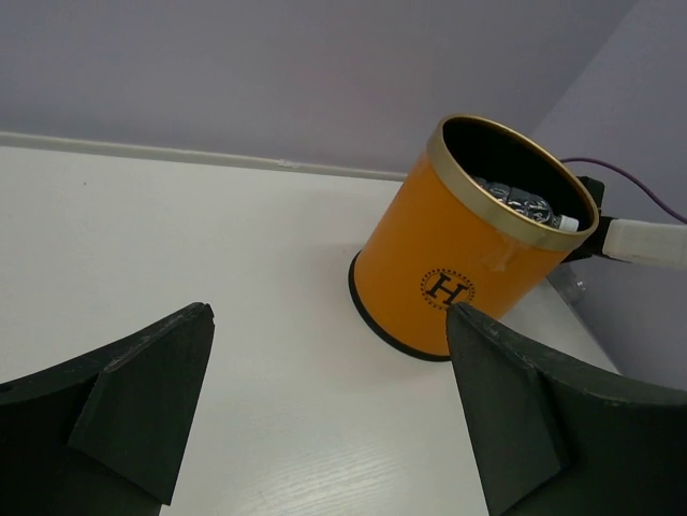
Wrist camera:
### Give me the depth of pixel <313, 160>. Report lengths in centimeters. Round it.
approximately 82 centimeters

### Which is the closer of the two, pixel <410, 386> or pixel <81, 454>?
pixel <81, 454>

### Between pixel <406, 329> and pixel <303, 122>, which is further from where the shot was taken?
pixel <303, 122>

### Please report the distance between the lens and pixel <269, 415>. Report lengths in centimeters. Round it.
approximately 46 centimeters

### Pixel <618, 278> is how far from the camera (centimeters)? Round it.
approximately 80 centimeters

